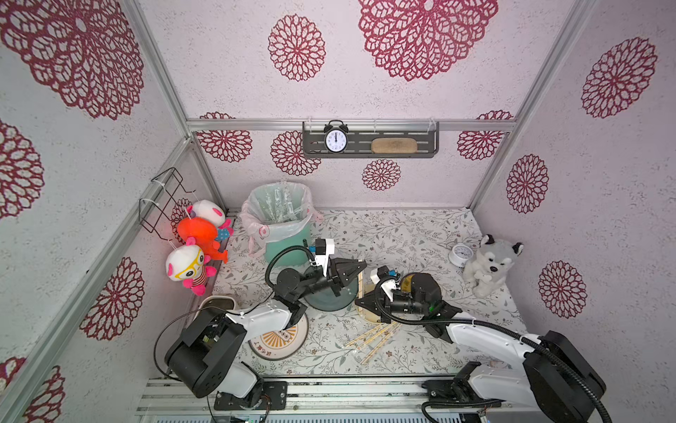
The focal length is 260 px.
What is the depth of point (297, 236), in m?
0.84
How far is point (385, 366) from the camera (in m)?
0.81
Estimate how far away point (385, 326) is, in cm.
88.7
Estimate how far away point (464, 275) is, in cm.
99.6
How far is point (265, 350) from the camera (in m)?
0.83
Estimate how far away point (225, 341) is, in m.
0.45
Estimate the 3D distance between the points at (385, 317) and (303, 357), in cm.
32.0
